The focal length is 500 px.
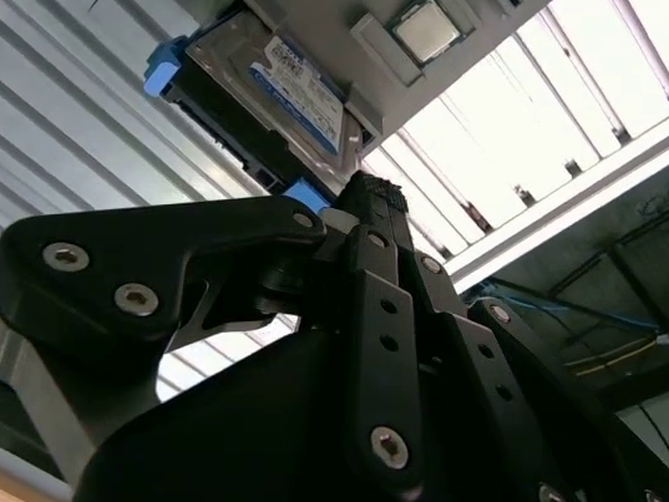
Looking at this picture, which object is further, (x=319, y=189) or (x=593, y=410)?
(x=319, y=189)

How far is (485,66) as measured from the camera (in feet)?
1.091

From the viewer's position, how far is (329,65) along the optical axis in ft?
1.076

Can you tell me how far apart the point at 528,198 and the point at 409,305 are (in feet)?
1.082

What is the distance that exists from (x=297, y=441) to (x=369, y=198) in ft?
0.300

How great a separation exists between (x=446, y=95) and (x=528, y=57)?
5.9 cm

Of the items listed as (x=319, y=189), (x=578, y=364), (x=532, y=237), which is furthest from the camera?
(x=578, y=364)

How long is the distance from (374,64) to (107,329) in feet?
0.975

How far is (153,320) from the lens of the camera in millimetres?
72

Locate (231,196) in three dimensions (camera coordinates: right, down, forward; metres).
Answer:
(-0.084, -0.045, 0.402)

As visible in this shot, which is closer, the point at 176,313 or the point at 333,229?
the point at 176,313

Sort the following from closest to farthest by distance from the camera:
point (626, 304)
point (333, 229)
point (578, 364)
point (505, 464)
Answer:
point (505, 464) → point (333, 229) → point (626, 304) → point (578, 364)

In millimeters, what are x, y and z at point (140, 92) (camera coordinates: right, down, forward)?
(-142, -116, 356)

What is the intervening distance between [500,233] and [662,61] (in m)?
0.164

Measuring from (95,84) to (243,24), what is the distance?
6.21 inches

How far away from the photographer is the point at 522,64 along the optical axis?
0.331 m

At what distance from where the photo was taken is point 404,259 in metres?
0.128

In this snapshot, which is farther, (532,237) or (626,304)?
(626,304)

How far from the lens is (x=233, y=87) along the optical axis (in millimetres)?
200

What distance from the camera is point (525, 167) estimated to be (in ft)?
1.225

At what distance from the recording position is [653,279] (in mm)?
1376

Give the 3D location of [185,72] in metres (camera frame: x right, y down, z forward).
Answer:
(-0.059, -0.070, 0.193)

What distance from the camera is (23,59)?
34.7 centimetres
